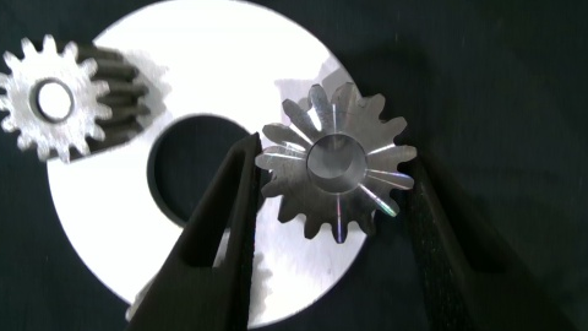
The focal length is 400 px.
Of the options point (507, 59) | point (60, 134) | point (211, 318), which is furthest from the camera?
point (507, 59)

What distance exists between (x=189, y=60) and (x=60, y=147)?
5.4 cm

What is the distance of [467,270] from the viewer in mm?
78

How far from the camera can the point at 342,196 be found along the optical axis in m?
0.104

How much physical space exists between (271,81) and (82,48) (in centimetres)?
6.5

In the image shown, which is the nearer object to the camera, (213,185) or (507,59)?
(213,185)

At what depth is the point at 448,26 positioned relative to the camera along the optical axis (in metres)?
0.152

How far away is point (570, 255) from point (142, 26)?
0.197 m

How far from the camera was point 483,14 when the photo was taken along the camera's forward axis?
0.493 ft

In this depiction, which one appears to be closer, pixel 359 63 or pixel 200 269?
pixel 200 269

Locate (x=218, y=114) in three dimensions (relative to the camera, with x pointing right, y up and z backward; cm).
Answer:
(-2.9, 2.0, -15.3)

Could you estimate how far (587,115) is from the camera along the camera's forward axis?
0.155 m

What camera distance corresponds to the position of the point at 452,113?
0.517ft

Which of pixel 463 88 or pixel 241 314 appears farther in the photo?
pixel 463 88

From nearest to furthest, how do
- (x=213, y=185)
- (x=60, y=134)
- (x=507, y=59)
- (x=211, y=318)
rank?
(x=211, y=318) → (x=213, y=185) → (x=60, y=134) → (x=507, y=59)

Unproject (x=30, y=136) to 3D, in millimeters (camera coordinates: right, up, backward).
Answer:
(-90, 10, -134)

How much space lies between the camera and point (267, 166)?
0.343ft

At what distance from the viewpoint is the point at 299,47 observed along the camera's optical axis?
0.147 metres

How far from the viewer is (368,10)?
152mm

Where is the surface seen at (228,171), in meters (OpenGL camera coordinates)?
(-0.017, -0.001, -0.101)

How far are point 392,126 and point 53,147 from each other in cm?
11.2

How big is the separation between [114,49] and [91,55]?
1.6cm

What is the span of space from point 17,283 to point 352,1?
194 millimetres
